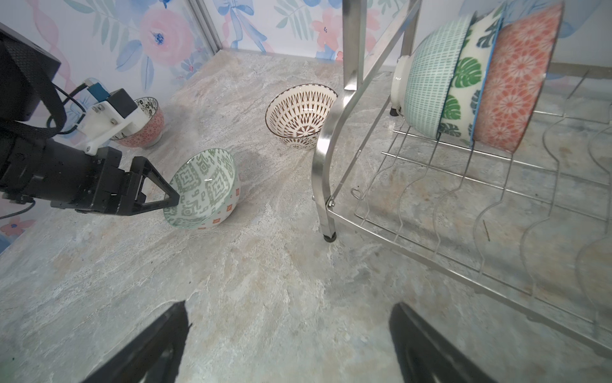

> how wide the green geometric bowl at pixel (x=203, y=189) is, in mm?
Approx. 105 mm
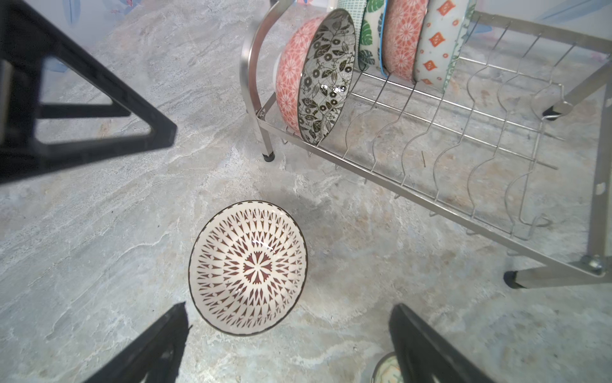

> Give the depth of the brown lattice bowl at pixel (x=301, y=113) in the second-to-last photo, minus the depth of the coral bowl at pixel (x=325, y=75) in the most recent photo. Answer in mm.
111 mm
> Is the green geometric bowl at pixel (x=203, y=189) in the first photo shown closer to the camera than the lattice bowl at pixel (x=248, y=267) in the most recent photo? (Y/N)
N
